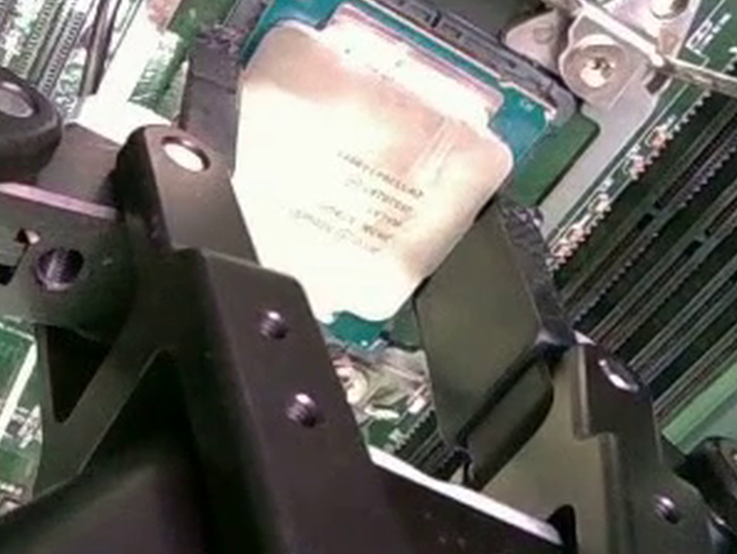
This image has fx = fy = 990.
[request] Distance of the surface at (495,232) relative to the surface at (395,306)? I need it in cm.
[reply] 2.4 centimeters
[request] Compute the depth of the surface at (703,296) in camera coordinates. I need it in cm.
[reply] 17.5 centimeters
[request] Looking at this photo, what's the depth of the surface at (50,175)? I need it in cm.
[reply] 10.5 centimeters
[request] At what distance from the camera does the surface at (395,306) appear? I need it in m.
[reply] 0.160 meters
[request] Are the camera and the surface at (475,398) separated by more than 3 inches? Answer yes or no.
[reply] yes
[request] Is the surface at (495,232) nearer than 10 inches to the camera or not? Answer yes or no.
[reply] yes
